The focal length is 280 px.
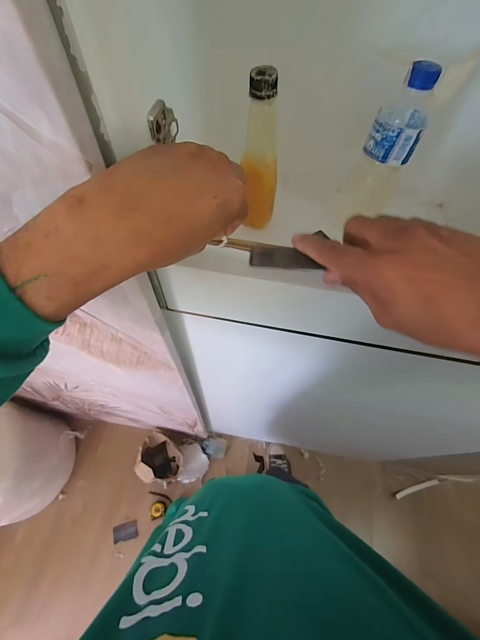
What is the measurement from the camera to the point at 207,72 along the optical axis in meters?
0.402

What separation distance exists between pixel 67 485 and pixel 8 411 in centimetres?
56.7

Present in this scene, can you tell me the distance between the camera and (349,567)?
0.264m

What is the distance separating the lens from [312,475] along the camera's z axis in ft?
4.391

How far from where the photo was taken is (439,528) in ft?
4.138

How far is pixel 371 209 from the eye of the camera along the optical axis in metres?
0.406

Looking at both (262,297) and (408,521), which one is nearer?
(262,297)

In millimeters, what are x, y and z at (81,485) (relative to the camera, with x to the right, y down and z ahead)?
(-741, 777, 1293)

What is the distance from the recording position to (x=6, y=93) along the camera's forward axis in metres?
0.147

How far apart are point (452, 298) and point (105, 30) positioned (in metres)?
0.278

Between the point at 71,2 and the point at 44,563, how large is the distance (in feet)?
5.515

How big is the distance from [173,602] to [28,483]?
1141 mm

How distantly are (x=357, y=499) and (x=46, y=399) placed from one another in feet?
4.742

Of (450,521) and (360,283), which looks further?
(450,521)

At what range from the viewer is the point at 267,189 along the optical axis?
38.6 centimetres

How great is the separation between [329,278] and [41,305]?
215 mm

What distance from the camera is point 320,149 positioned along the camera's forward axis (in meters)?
0.453

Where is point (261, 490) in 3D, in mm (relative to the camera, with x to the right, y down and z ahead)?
(33, 256, 415)

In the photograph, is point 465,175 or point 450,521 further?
point 450,521

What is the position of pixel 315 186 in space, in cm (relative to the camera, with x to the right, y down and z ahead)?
(13.3, -23.5, 48.8)

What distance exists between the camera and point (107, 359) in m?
0.529

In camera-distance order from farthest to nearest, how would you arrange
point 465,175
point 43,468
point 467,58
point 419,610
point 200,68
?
1. point 43,468
2. point 465,175
3. point 200,68
4. point 467,58
5. point 419,610

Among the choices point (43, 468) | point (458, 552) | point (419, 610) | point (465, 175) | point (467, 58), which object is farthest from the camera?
point (458, 552)
